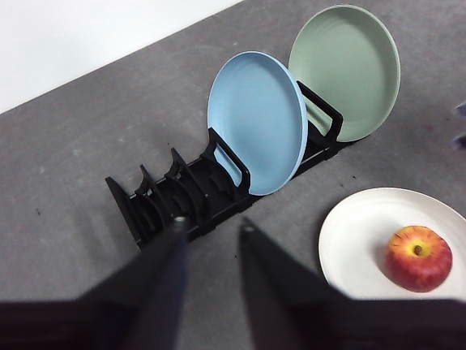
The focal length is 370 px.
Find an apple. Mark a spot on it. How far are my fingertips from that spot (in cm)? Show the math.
Where the fingertips would meet: at (212, 230), depth ≈ 13.3 cm
Apple: at (418, 256), depth ≈ 41.4 cm
Ahead = object depth - fingertip depth = 41.4 - 13.3 = 28.1 cm
Right of the fingertips ≈ 23.0 cm
Down from the fingertips ≈ 8.5 cm
Total distance = √(ahead² + right² + down²) = √(28.1² + 23.0² + 8.5²) = 37.3 cm
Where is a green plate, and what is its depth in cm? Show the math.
Pixel: (344, 57)
Edges: (315, 16), (385, 118)
Apparent size = √((385 - 315)² + (118 - 16)²) = 124 px
True size ≈ 18.5 cm
Distance = focal length · true size / apparent size = 370 · 18.5 / 124 = 55.2 cm
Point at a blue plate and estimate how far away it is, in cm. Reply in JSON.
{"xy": [258, 114], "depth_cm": 52.9}
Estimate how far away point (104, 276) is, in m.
0.513
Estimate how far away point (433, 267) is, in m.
0.403
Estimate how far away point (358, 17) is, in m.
0.515
